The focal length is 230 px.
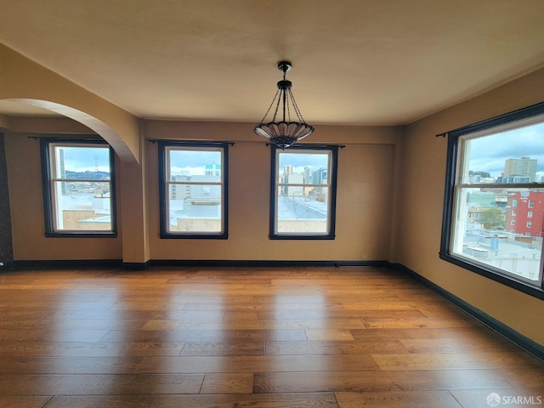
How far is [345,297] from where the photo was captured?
315 cm

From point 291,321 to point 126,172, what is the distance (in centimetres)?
351

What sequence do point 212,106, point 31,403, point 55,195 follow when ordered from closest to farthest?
point 31,403 < point 212,106 < point 55,195

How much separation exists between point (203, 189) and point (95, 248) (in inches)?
86.3

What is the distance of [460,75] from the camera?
2211 millimetres

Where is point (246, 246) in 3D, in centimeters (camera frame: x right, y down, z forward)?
(-48, 79, 427)

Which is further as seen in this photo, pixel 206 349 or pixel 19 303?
pixel 19 303

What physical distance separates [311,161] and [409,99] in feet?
5.86

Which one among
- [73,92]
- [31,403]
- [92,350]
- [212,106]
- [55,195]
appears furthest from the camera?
[55,195]

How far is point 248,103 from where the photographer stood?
304 centimetres

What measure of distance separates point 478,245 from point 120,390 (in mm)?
3835

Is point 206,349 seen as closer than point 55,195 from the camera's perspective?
Yes

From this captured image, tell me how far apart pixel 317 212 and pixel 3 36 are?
408 centimetres

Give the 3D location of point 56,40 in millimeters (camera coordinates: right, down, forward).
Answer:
(-1601, -1216, 1727)

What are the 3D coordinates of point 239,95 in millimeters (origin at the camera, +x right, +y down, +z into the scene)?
(-391, -1294, 2773)

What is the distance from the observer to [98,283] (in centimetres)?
346

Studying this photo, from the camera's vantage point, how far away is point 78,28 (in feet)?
5.22

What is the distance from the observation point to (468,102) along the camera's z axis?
2.79m

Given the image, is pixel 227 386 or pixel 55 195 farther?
pixel 55 195

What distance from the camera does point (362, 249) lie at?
4348 millimetres

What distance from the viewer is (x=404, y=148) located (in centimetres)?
410

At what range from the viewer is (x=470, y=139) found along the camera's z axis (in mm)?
2904

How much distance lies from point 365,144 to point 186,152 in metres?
3.23
